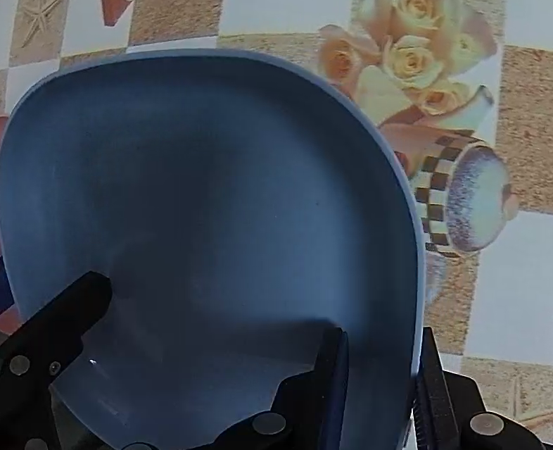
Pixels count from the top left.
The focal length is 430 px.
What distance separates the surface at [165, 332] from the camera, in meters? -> 0.152
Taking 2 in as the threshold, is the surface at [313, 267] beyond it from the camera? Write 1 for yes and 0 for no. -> 1
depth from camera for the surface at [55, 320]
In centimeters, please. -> 13.0
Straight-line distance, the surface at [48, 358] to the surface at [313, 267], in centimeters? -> 9.3
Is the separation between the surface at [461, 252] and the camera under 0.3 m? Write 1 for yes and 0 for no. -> 1
